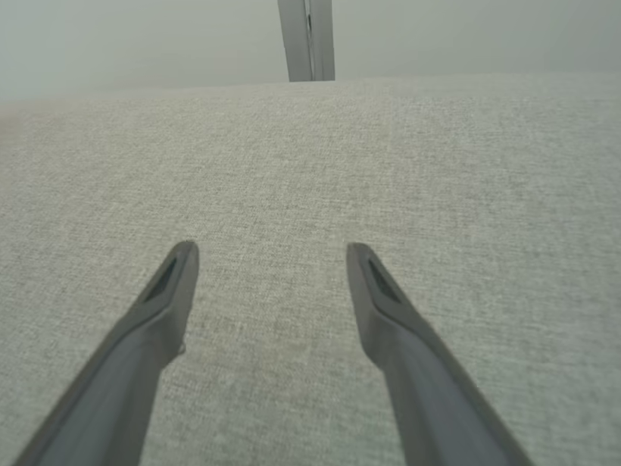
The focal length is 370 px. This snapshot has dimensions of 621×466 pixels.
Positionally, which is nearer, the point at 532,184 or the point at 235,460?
the point at 235,460

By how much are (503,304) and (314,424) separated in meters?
0.073

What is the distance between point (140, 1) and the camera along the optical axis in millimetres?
545

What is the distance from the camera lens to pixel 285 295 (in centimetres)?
14.2

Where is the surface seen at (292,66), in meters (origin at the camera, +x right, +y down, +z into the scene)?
(-0.027, -0.262, 0.585)

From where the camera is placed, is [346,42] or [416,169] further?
[346,42]

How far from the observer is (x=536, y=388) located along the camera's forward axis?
11.5 centimetres

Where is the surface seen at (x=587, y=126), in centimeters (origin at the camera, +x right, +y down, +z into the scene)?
(14.0, -5.5, 20.7)

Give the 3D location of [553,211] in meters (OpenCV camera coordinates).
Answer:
(0.096, -0.009, 0.162)

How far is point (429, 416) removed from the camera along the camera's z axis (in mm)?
68

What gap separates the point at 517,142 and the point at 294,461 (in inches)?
7.03

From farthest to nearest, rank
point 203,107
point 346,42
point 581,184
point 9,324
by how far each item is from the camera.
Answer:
1. point 346,42
2. point 203,107
3. point 581,184
4. point 9,324

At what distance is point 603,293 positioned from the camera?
0.134 metres

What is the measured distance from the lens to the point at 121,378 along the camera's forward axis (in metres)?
0.064

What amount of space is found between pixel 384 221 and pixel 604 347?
0.080m

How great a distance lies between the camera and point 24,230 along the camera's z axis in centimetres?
18.6

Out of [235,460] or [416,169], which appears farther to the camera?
[416,169]

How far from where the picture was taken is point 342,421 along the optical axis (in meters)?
0.111

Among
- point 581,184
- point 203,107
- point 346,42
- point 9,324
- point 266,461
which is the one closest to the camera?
point 266,461

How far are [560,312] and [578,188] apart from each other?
6.8cm

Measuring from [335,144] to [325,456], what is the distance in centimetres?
15.5

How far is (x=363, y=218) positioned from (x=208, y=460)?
10.7 centimetres

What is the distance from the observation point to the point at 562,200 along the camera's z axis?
166mm
